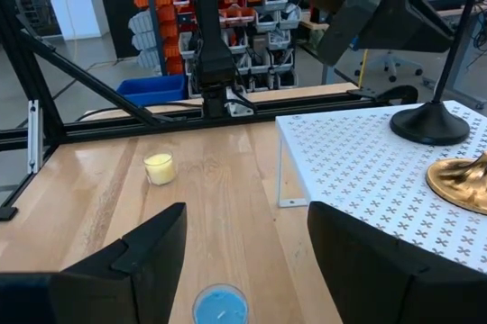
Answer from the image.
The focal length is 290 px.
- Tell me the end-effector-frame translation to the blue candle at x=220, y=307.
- left: 0.9 cm, down: 16.2 cm and forward: 10.9 cm
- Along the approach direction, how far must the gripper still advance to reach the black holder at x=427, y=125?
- 18.1 cm
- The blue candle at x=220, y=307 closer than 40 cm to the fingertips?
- yes
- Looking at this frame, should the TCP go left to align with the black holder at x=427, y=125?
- no
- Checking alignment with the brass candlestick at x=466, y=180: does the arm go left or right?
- right
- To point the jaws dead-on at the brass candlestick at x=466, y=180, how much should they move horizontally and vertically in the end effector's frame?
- right: 17.3 cm and down: 3.1 cm
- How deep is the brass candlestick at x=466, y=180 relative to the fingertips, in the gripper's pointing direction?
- 10.1 cm
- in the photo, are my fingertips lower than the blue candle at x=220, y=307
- no
